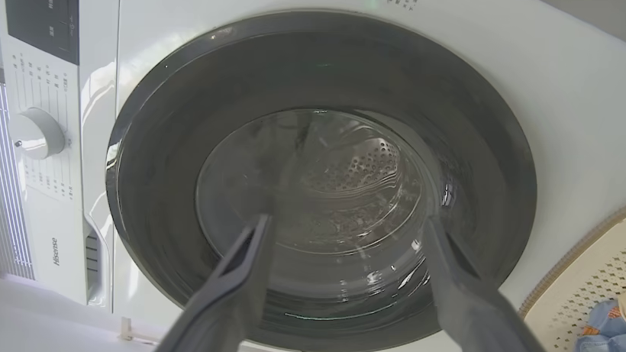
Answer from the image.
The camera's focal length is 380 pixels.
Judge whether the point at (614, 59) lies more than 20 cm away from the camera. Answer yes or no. yes
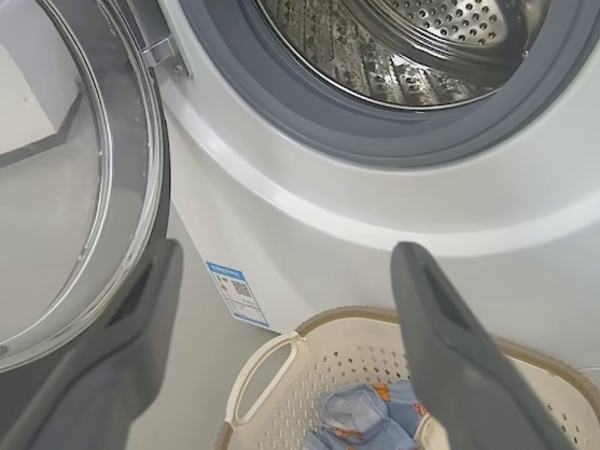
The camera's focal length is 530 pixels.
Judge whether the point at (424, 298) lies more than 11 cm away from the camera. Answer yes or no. no
